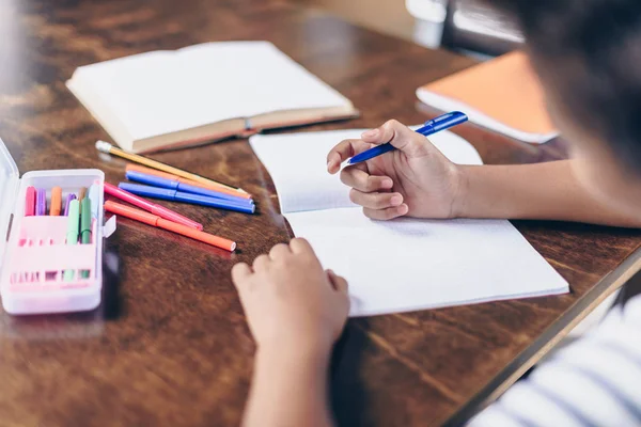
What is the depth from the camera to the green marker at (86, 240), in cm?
73.5
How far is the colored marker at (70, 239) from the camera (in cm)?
73.0
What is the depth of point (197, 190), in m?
0.86
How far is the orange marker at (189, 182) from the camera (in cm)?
87.4
